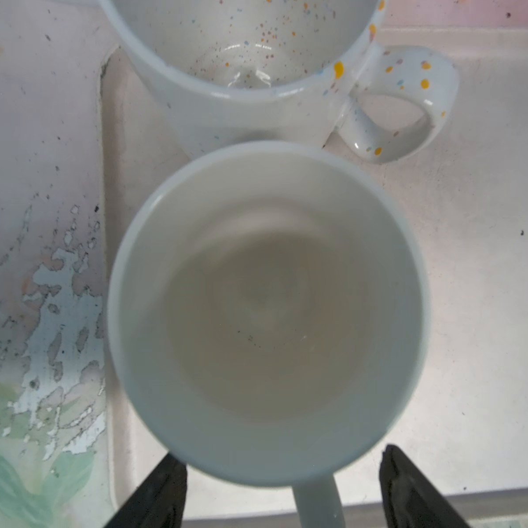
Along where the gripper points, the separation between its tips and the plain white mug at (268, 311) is 3.1 inches.
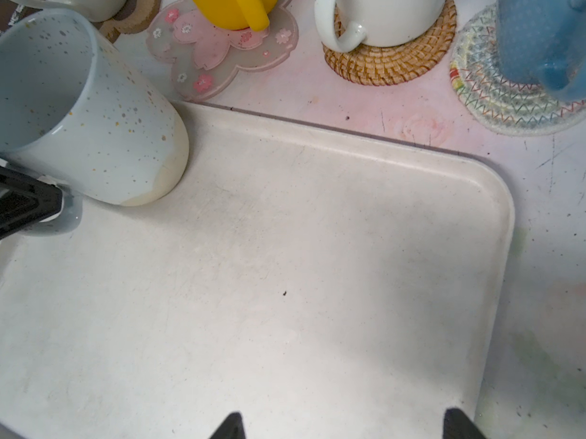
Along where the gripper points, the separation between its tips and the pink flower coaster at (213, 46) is 10.9 inches.
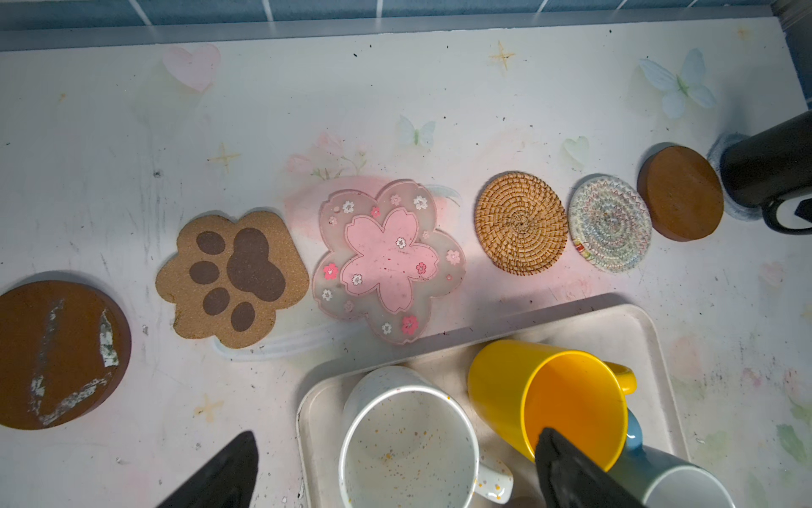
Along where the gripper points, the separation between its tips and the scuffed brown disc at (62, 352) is 4.5 inches.
